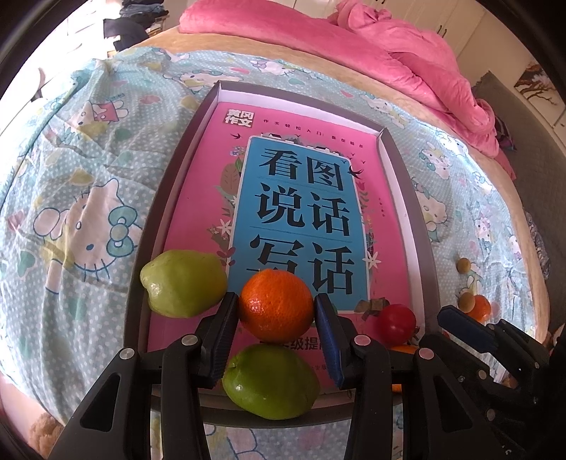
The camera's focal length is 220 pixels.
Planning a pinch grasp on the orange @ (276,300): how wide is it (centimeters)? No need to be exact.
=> 4 centimeters.
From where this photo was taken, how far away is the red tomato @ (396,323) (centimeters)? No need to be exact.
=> 13 centimeters.
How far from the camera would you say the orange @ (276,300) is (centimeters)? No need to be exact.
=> 10 centimeters.
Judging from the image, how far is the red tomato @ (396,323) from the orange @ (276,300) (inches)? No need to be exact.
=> 4 inches.
